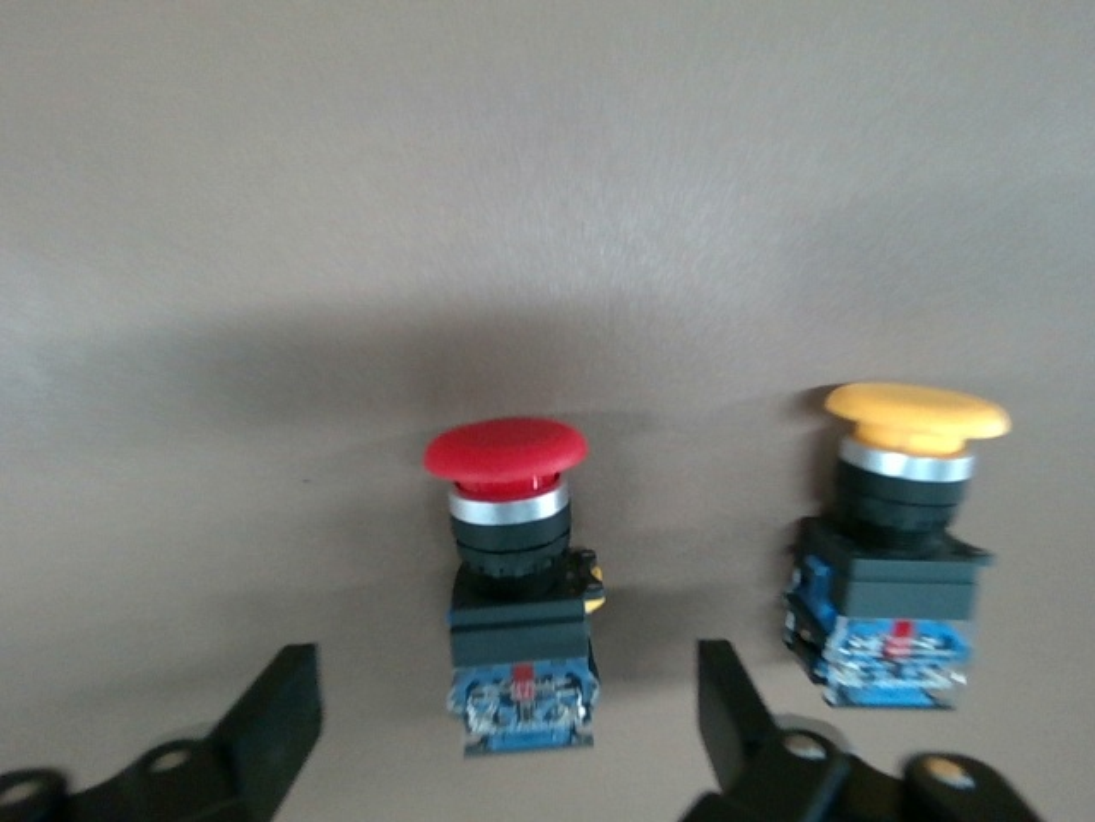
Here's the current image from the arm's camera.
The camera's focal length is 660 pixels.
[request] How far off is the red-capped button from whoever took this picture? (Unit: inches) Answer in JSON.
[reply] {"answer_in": 5.9}
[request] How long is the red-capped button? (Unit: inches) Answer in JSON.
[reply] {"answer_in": 1.4}
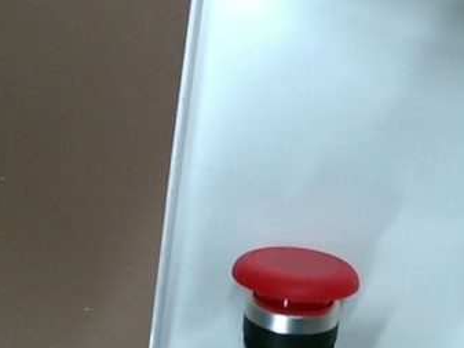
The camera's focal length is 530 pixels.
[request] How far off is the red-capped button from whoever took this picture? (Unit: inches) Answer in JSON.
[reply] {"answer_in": 7.7}
